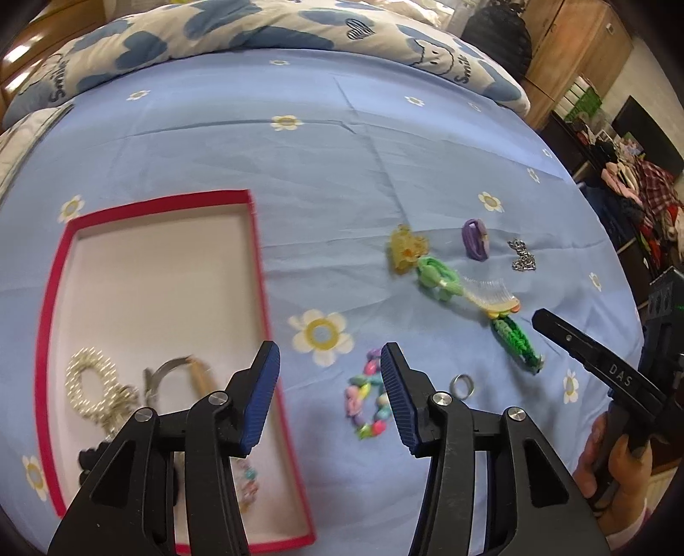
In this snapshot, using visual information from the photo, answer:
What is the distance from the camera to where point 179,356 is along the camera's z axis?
0.557ft

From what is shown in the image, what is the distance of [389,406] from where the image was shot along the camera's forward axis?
7.21 inches

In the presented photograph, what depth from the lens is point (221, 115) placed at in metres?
0.315

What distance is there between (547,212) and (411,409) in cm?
57.7

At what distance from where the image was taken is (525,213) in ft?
1.211

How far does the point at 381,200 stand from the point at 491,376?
0.224 m

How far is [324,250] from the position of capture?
24.2 centimetres

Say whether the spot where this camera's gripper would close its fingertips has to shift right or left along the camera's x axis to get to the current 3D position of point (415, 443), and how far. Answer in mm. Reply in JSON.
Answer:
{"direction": "right", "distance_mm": 26}

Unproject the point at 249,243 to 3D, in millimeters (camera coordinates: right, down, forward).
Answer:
(-72, -34, 228)

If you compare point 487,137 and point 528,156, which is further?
point 528,156

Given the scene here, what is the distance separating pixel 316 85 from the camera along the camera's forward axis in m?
0.410

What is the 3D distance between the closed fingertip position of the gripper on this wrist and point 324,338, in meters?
0.073

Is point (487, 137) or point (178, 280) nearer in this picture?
point (178, 280)

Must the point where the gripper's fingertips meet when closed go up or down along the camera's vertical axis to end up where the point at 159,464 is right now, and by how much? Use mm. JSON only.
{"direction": "down", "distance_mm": 19}

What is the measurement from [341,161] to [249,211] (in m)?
0.145

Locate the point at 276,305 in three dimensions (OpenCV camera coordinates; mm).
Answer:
(-43, 19, 208)

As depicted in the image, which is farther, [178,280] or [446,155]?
[446,155]

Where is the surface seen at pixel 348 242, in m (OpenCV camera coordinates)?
(0.018, -0.038, 0.252)

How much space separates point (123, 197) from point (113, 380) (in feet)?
0.666

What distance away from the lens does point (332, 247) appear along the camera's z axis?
24.6 centimetres

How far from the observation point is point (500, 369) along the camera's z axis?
217 mm

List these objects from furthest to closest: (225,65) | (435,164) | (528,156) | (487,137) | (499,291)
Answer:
(528,156) → (487,137) → (225,65) → (435,164) → (499,291)

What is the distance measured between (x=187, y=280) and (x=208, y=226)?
0.192 ft

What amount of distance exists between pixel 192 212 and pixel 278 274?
109 mm

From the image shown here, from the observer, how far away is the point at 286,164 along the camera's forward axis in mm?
286

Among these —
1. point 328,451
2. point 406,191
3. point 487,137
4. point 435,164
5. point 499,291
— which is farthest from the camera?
point 487,137

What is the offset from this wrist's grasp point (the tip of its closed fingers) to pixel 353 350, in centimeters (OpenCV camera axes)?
(1.9, 1.9, 7.2)
